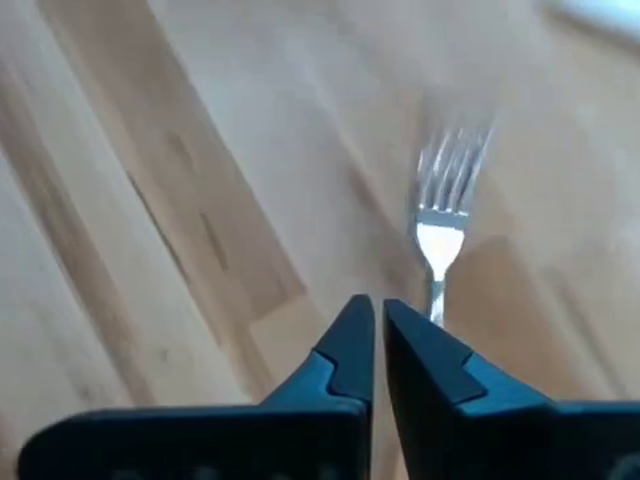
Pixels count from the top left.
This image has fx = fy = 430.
Compute the depth of the spot at (594, 316) in camera coordinates. ~16.3 centimetres
Tell me if the spot at (326, 54) is beyond 33 centimetres from the camera. Write 1 for yes and 0 for no. 0
Estimate depth: the spot at (248, 55). ~18.5 centimetres
Depth estimate for the spot at (192, 394), please. ~17.9 centimetres
Tell me the distance between the spot at (326, 54) and the spot at (366, 239). ~7.9 centimetres
Looking at this photo, what's the depth of the spot at (366, 239)? ~17.5 centimetres
